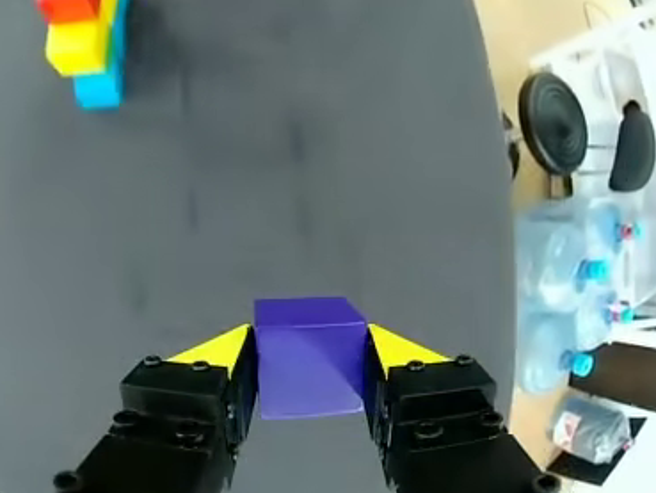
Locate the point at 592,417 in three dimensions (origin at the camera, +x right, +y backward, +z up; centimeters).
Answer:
(119.4, -127.5, -83.4)

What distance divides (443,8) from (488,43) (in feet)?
3.936

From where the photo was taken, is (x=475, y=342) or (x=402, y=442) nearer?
(x=402, y=442)

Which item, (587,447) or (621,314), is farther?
(587,447)

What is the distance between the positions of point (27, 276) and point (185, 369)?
237 millimetres

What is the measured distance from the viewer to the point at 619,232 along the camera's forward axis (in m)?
0.954

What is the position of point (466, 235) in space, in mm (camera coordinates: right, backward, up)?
(127, -330, 7)

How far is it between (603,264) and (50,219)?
44.87 inches

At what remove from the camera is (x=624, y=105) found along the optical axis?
90.2cm

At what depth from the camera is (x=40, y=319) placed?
0.223m

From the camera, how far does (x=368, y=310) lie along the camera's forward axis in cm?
30.4

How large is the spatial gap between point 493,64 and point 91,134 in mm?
1456

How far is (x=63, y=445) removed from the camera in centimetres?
22.9

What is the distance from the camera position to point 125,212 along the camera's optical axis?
0.795ft

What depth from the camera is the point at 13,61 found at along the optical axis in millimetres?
199

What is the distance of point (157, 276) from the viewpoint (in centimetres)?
25.2

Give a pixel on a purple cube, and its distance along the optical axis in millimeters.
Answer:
(310, 355), 107 millimeters

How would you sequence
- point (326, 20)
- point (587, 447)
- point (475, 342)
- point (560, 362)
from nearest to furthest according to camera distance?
point (326, 20) → point (475, 342) → point (560, 362) → point (587, 447)
